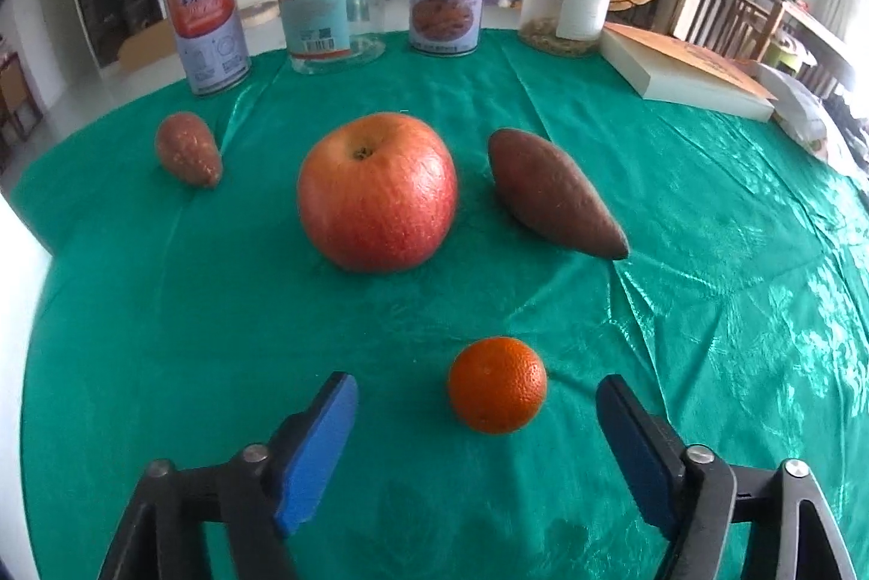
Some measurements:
Question: Imagine someone sliding the brown fruit near 555,195 over to the apple near 378,192. Right or left, in the image?
Answer: left

Question: On the screen, to get to the brown fruit near 555,195, which vertical direction does the orange near 496,384 need to take?
Answer: up

Question: Is the orange near 496,384 under 0.07 metres across?
Answer: yes

Question: What vertical direction in the picture is the apple near 378,192 from the orange near 496,384, up or down?
Answer: up

